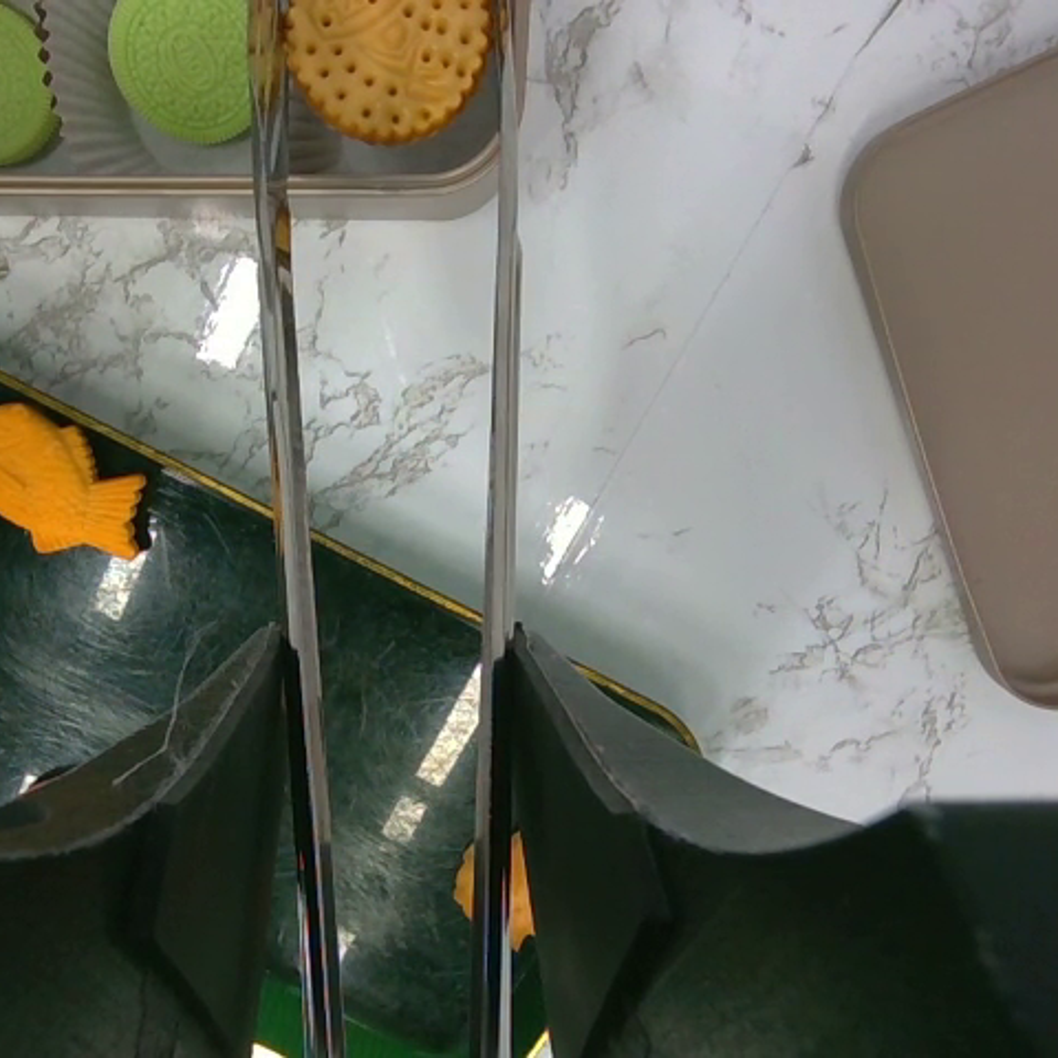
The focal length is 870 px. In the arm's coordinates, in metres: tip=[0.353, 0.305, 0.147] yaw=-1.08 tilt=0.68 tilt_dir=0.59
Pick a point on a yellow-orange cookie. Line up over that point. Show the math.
Yellow-orange cookie: pixel (384, 67)
Spot straight below the gripper: (432, 518)
Offset right in the picture ≈ -0.008 m
Offset up in the picture ≈ 0.116 m
Picture right, in the arm's axes = (cos(yaw), sin(yaw)) = (cos(-1.08), sin(-1.08)) = (0.471, -0.882)
Picture up, in the arm's axes = (-sin(yaw), cos(yaw)) = (0.882, 0.471)
Move = offset right × picture right + offset up × picture up = -0.008 × (0.471, -0.882) + 0.116 × (0.882, 0.471) = (0.099, 0.062) m
New position = tip + move = (0.353, 0.305) + (0.099, 0.062) = (0.452, 0.367) m
Length of the move = √(0.099² + 0.062²) = 0.117 m
Lined up to begin with (within 0.02 m)? 0.117 ≥ 0.02, so no
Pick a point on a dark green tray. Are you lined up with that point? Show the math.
Dark green tray: pixel (71, 649)
Spot straight below the gripper: (432, 518)
Offset right in the picture ≈ -0.124 m
Offset up in the picture ≈ -0.046 m
Picture right, in the arm's axes = (cos(yaw), sin(yaw)) = (cos(-1.08), sin(-1.08)) = (0.471, -0.882)
Picture up, in the arm's axes = (-sin(yaw), cos(yaw)) = (0.882, 0.471)
Move = offset right × picture right + offset up × picture up = -0.124 × (0.471, -0.882) + (-0.046) × (0.882, 0.471) = (-0.099, 0.088) m
New position = tip + move = (0.353, 0.305) + (-0.099, 0.088) = (0.254, 0.393) m
Length of the move = √((-0.099)² + 0.088²) = 0.132 m
Lined up (within 0.02 m)? 0.132 ≥ 0.02, so no
